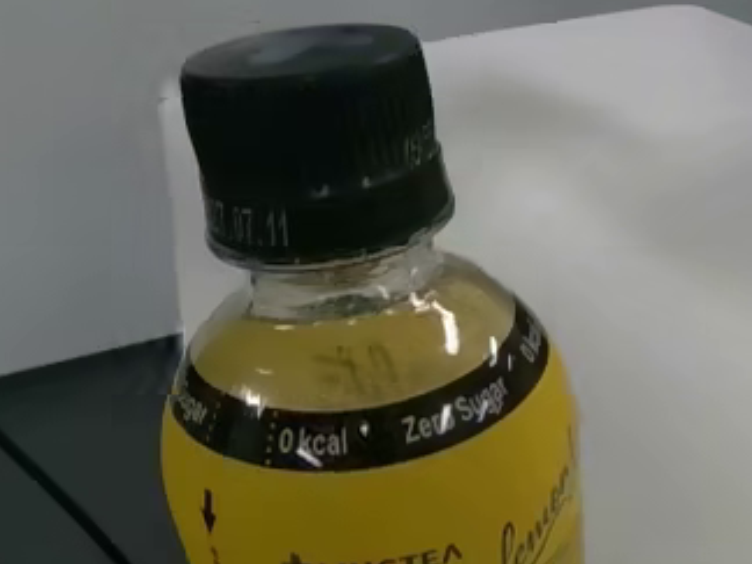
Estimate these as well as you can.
How far away does the bottle at pixel (374, 483) sit from the point where this was shot?
[A] 0.300 meters
[B] 0.183 meters
[C] 0.112 meters
[C]
Give your best guess for how wide the black cap at pixel (344, 140) is.
[A] 0.028 meters
[B] 0.046 meters
[A]
